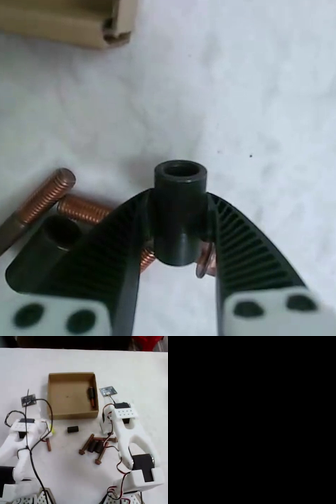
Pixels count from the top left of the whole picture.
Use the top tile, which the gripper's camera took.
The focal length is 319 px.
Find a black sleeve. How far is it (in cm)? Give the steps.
Position in the image: (180, 212)
Edge pixels: (178, 160), (178, 265)
Span in pixels = 265 - 160 = 105 px
Real span ≈ 4.1 cm
Depth = focal length · real span / span in pixels = 319 · 4.1 / 105 = 12.5 cm
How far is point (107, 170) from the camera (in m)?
0.133
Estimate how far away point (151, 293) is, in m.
0.156
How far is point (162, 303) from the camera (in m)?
0.159
